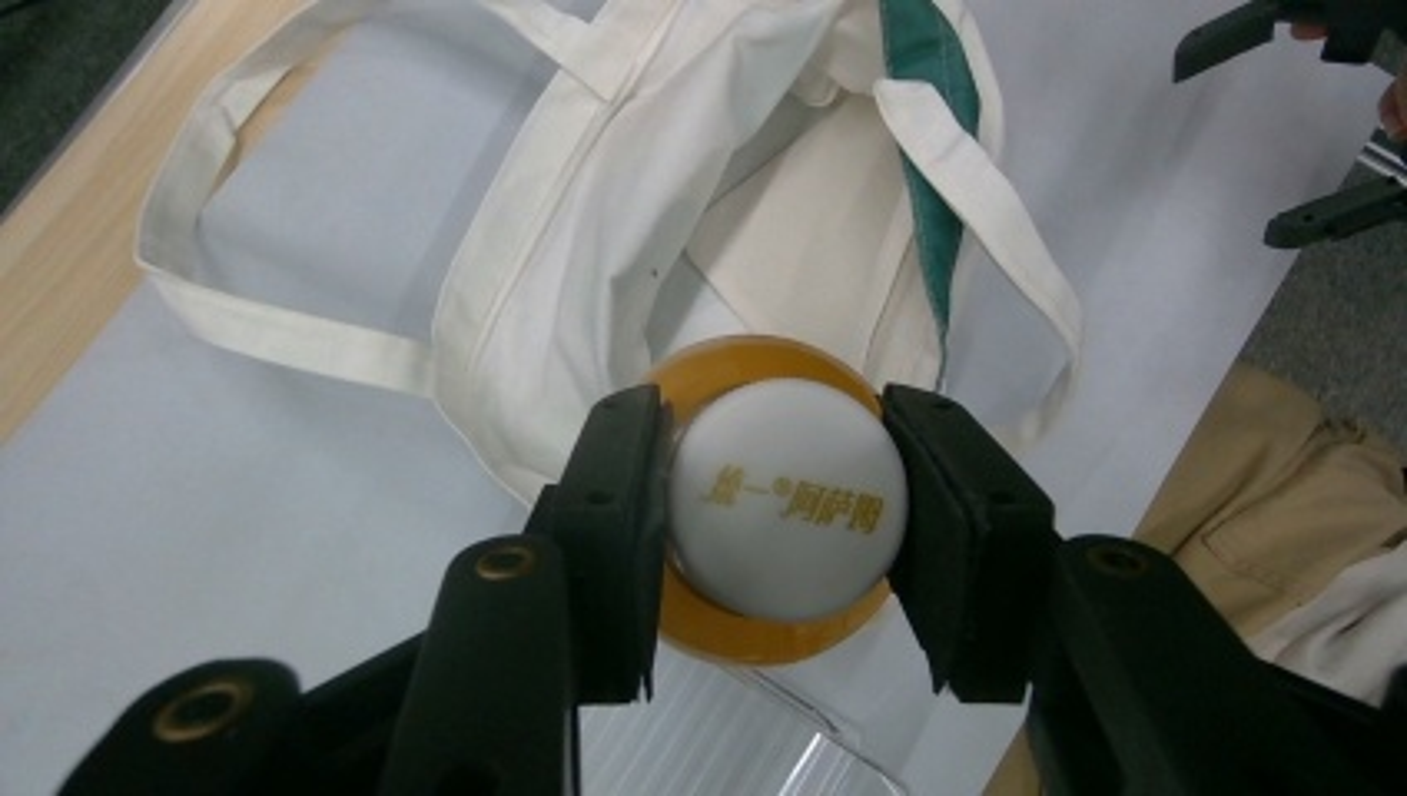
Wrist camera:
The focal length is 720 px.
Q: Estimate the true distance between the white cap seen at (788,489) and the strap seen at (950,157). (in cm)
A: 24.1 centimetres
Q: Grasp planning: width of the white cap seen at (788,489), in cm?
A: 2.9 centimetres
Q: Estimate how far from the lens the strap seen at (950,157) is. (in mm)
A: 286 millimetres
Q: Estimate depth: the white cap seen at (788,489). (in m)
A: 0.089 metres
